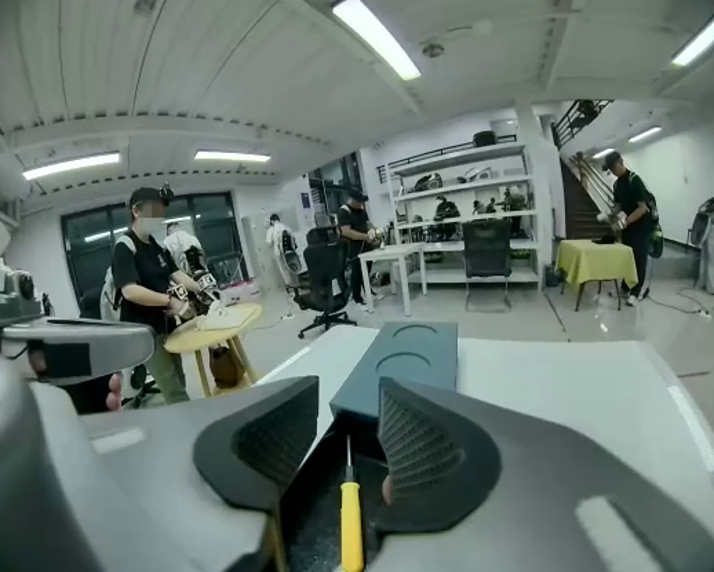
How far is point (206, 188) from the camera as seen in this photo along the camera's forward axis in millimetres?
3562

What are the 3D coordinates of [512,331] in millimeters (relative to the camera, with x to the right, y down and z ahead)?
(1441, 429, 1673)

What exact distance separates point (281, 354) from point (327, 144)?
397.7 cm

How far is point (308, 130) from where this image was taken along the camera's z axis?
296.1 cm

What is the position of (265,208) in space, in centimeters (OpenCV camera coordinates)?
(-222.3, -187.4, 461.8)

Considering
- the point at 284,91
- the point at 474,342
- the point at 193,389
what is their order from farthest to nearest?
the point at 284,91 → the point at 193,389 → the point at 474,342

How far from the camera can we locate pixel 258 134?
249.8 cm

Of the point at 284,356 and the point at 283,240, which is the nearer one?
the point at 284,356

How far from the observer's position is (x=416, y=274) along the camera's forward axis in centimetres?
339.2

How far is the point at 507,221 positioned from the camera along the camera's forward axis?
178.5cm

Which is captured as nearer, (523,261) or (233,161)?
(523,261)

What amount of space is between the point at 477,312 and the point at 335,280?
1.611 meters

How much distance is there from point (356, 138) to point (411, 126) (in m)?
1.081

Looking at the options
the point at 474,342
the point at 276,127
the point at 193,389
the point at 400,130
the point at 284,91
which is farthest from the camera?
the point at 400,130

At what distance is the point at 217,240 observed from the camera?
410.7 centimetres

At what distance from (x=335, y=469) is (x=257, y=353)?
2203 millimetres

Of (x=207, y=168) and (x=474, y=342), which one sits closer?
(x=474, y=342)

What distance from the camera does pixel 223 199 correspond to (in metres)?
4.135

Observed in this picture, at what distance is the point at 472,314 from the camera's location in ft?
6.947

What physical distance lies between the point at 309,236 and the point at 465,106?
317.6 cm

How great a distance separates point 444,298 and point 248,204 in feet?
14.892

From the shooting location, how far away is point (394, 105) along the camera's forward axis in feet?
8.428

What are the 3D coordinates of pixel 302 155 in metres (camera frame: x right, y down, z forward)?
(-1.157, -2.808, 3.928)
